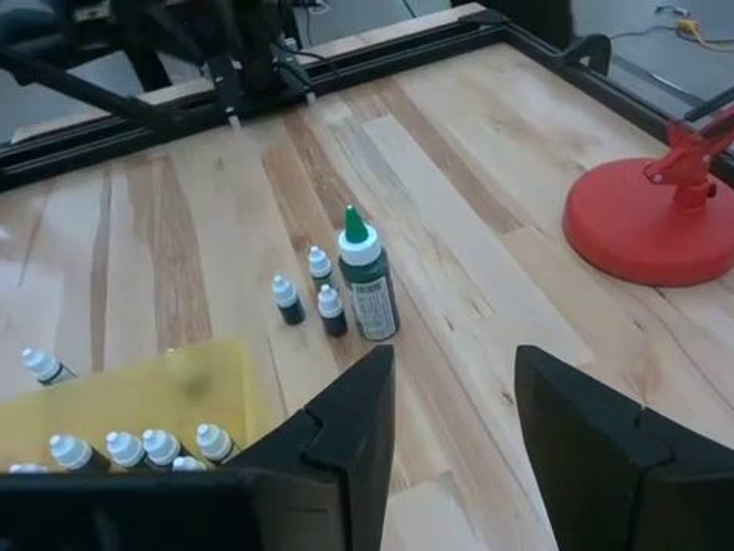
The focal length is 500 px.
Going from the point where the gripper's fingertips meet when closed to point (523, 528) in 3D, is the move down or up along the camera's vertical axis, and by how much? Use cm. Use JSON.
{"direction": "down", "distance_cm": 12.9}

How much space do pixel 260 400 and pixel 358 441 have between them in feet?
1.07

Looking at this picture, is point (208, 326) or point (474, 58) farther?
point (474, 58)

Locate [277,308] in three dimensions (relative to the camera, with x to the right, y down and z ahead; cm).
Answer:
(-7.6, 2.8, 43.7)

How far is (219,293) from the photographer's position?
1.521ft

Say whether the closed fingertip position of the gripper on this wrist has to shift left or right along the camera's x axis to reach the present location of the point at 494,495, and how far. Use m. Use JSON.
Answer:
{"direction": "right", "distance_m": 0.059}

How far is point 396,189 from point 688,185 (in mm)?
273

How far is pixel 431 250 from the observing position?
1.490ft

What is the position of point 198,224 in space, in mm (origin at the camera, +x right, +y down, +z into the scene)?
(-177, -54, 543)

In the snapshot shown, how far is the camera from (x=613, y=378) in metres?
0.33

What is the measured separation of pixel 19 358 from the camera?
44.9cm

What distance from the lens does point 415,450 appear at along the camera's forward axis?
32.7cm

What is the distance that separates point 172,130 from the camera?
67.6cm

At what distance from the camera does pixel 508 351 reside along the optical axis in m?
0.36

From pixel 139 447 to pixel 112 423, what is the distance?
37 millimetres

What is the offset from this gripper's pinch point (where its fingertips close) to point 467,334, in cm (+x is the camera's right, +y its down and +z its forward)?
(5.9, 2.7, 27.6)

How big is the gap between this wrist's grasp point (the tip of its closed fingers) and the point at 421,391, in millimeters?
258

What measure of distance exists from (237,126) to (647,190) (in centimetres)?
50.7

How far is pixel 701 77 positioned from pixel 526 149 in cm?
234.2

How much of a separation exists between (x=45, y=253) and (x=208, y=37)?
0.28 metres

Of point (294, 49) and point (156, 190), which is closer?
point (156, 190)

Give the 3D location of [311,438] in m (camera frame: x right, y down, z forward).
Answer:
(-0.007, 0.022, 0.066)

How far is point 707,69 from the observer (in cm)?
225.6

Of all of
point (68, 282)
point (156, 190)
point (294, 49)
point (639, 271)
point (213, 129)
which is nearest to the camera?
point (639, 271)

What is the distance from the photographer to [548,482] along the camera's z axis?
0.279 feet

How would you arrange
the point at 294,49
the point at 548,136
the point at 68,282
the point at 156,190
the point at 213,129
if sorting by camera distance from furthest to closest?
the point at 294,49 → the point at 213,129 → the point at 156,190 → the point at 548,136 → the point at 68,282

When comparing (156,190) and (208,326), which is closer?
(208,326)
